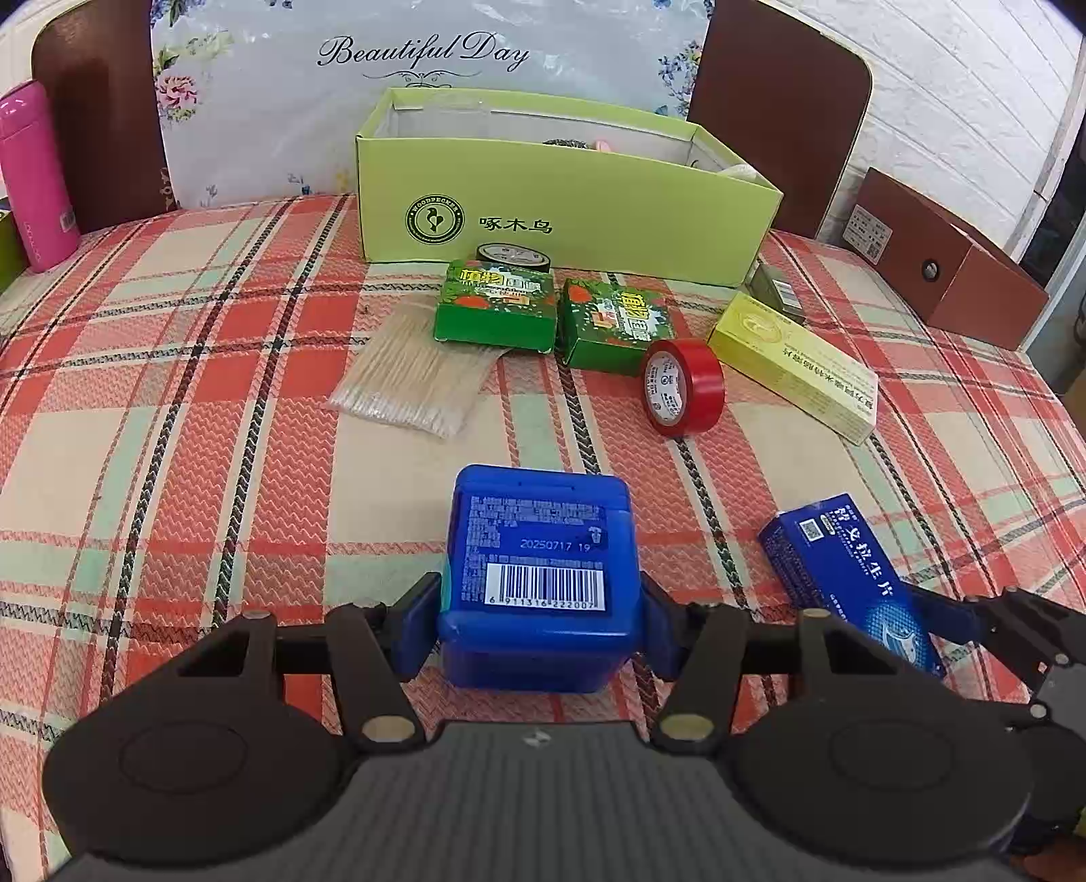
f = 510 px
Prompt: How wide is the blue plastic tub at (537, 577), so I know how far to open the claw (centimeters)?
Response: About 5.0 centimeters.

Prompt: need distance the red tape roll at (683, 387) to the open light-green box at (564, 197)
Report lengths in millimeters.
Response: About 148 millimeters.

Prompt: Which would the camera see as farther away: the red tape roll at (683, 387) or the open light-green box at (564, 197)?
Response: The open light-green box.

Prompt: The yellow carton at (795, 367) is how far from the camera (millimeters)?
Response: About 272 millimeters.

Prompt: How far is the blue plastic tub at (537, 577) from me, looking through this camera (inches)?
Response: About 4.9 inches.

